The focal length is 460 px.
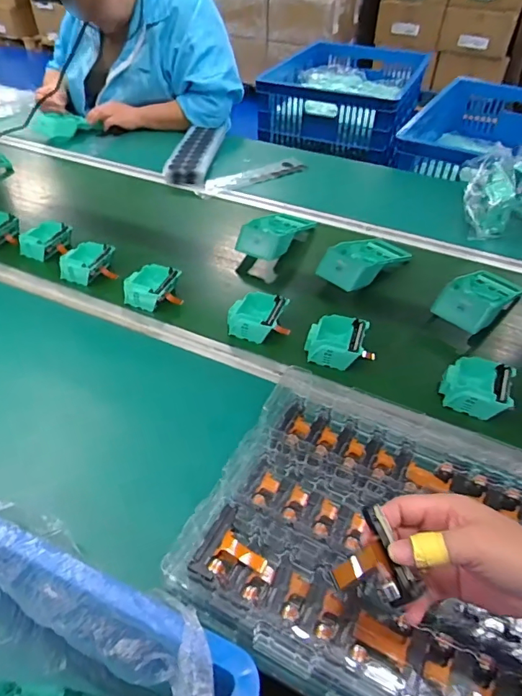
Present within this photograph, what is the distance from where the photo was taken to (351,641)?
1.257 ft

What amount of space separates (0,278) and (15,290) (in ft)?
0.143

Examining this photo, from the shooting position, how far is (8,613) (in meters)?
0.423

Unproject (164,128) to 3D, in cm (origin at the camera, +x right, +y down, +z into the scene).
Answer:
(-28.4, -64.2, 137.2)

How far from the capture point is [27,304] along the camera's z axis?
787 mm

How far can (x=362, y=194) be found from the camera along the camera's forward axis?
1.189 meters

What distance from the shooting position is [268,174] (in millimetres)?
1187

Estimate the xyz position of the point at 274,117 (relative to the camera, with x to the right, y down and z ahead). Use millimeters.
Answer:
(48, -866, 1771)

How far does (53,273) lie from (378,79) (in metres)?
2.037

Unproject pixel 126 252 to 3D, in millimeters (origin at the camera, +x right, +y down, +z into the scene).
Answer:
(-349, -247, 1210)

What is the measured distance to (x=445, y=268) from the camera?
3.118ft

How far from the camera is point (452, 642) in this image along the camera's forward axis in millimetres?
380

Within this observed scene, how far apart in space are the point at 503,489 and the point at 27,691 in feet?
2.011

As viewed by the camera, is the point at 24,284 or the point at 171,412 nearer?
the point at 171,412

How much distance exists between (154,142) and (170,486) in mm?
1053

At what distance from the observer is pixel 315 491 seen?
479 mm

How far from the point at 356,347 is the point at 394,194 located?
653mm

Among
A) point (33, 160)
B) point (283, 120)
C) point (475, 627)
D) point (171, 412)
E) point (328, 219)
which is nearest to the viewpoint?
point (475, 627)

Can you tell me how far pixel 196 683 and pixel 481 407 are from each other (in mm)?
462

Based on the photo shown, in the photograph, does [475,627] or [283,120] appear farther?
[283,120]

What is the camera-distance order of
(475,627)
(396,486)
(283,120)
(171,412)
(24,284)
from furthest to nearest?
(283,120)
(24,284)
(171,412)
(396,486)
(475,627)

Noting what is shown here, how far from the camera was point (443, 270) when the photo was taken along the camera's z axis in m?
0.952

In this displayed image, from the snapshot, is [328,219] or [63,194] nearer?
[328,219]
